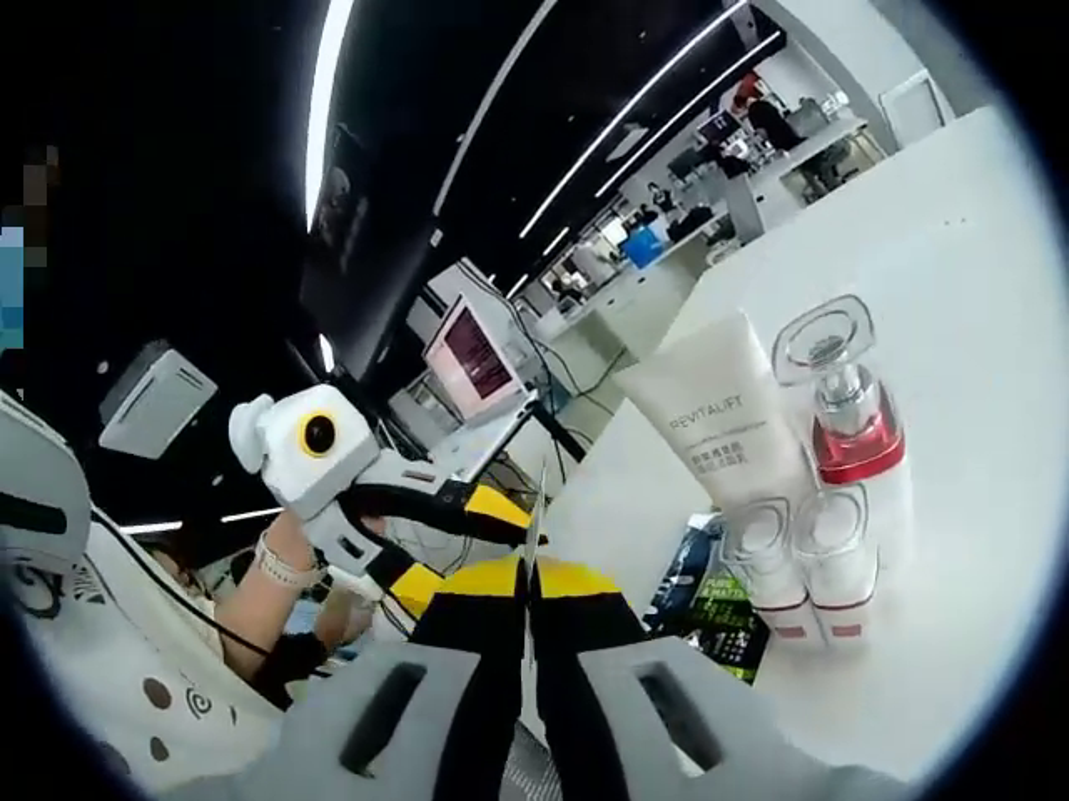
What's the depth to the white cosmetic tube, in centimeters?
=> 11.0 centimeters
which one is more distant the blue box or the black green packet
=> the blue box
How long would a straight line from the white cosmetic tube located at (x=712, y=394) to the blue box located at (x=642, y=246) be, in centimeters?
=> 274.7 centimeters
